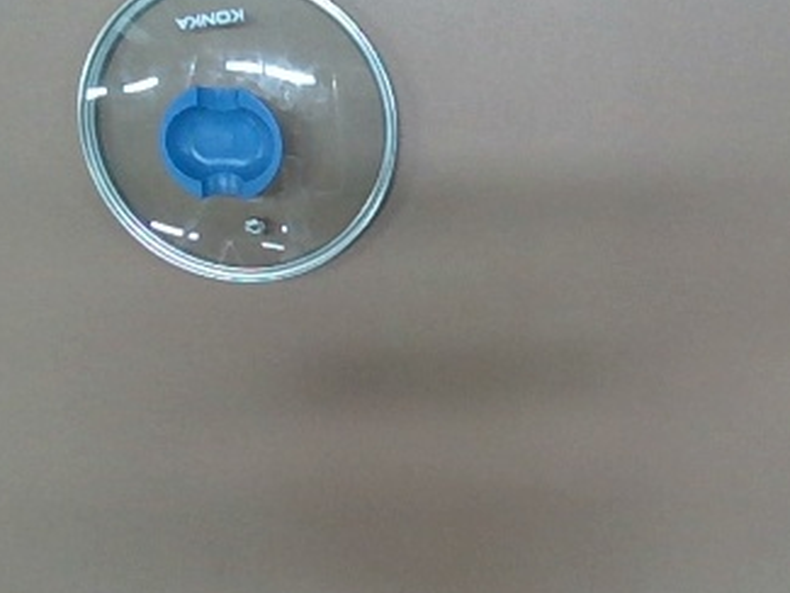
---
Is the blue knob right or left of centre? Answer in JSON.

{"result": "left"}

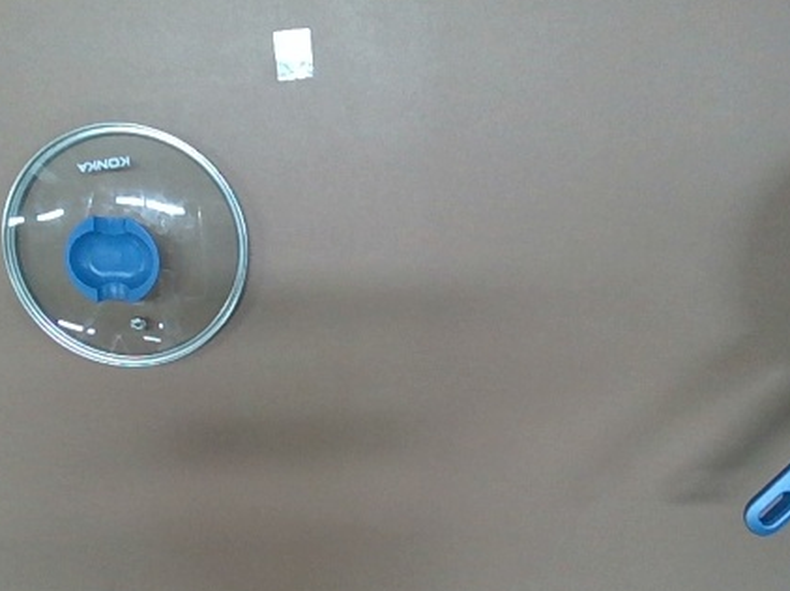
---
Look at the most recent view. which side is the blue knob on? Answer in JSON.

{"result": "left"}

